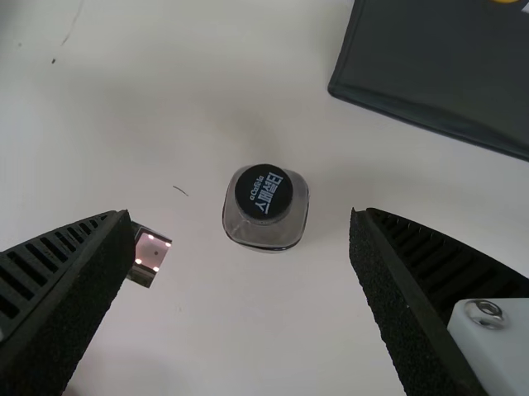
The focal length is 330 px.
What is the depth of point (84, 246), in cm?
9.1
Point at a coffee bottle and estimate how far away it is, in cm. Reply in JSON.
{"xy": [266, 208], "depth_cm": 21.1}
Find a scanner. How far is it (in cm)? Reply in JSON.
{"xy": [150, 252], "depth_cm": 37.1}
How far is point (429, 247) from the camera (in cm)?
8.8
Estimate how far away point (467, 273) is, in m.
0.077
